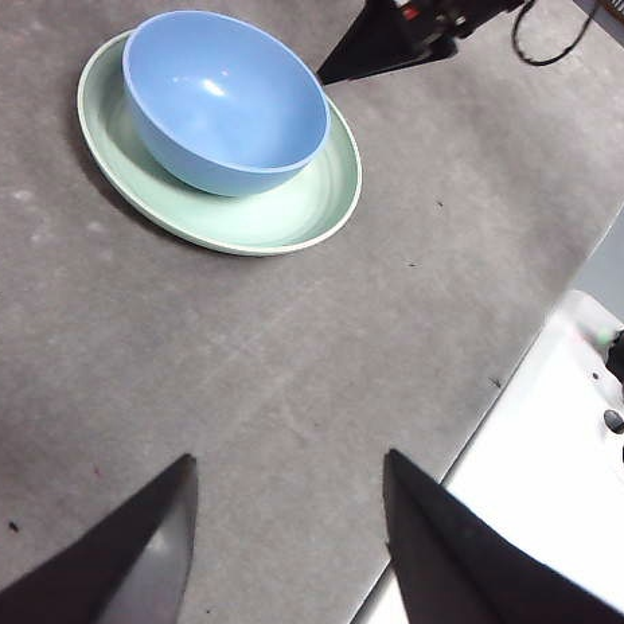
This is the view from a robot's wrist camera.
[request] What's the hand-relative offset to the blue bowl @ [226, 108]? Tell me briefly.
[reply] Travel 0.049 metres left, 0.062 metres up and 0.370 metres forward.
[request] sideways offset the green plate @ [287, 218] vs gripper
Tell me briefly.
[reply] Best guess: 0.005 metres left.
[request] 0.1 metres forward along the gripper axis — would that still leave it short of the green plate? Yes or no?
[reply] yes
